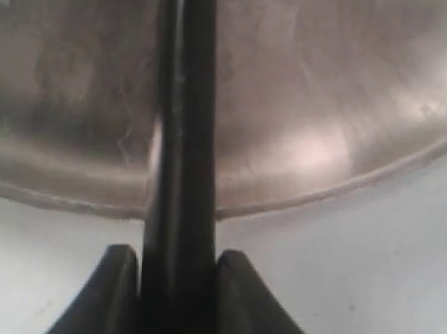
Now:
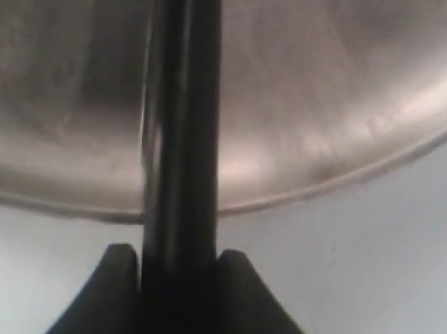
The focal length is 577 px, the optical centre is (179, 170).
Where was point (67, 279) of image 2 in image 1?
hidden
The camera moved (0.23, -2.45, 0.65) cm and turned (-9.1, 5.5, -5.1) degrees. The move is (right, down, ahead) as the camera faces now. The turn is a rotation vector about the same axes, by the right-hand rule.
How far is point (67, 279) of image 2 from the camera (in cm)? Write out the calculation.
Same point in image 1: hidden, so can't triangulate
Depth by eye ≈ 15.5 cm
